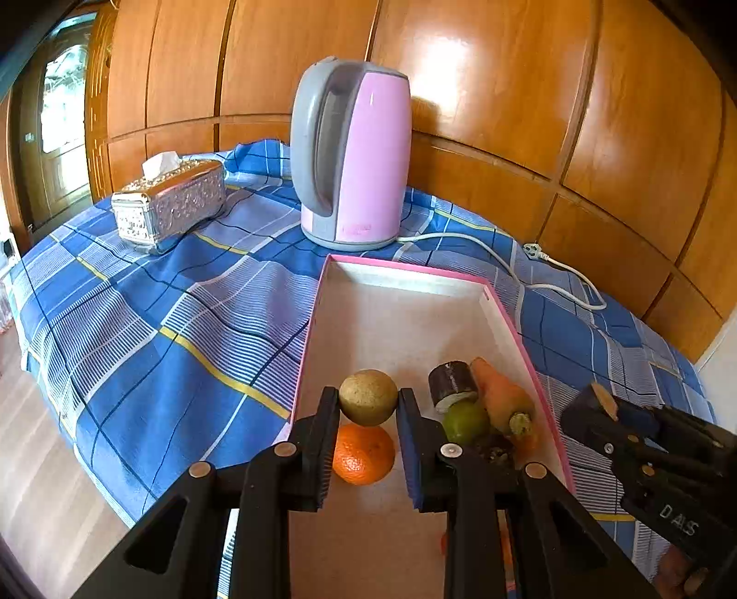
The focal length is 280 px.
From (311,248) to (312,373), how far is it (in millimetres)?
208

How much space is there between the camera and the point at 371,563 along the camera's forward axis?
0.12 metres

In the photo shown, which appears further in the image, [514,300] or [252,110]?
[252,110]

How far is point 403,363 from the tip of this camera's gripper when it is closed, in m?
0.11

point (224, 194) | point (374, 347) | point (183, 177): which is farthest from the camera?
point (224, 194)

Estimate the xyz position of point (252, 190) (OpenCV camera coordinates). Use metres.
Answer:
(-0.224, -0.258, 0.485)

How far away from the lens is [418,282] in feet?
1.01

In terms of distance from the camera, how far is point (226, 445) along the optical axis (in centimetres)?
15.8

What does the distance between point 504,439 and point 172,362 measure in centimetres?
25.4

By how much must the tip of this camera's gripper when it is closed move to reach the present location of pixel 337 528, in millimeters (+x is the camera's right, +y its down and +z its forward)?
(-16, 86, 2)

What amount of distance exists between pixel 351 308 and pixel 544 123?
47.3 centimetres

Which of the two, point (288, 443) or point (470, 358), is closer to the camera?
point (288, 443)

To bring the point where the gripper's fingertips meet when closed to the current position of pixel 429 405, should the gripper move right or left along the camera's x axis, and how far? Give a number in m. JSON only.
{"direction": "right", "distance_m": 0.050}

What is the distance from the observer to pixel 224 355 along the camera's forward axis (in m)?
0.21

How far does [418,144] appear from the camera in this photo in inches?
17.48

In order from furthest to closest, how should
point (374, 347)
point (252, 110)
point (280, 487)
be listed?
point (252, 110) → point (374, 347) → point (280, 487)

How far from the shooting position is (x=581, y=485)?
0.536 feet

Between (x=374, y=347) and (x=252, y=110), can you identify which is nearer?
(x=374, y=347)

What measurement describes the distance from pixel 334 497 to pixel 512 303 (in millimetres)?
313

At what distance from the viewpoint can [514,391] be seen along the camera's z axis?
0.579ft

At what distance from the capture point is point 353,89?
0.740ft

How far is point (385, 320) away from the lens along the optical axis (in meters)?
0.27

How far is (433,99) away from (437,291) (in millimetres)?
367

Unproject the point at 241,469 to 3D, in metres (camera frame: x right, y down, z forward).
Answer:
(-0.038, 0.045, 0.072)

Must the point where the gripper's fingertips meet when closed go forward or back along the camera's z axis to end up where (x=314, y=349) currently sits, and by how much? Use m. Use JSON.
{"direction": "forward", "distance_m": 0.086}

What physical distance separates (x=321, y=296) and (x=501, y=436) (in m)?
0.19

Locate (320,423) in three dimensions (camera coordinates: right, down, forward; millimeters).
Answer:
(-16, 35, 93)
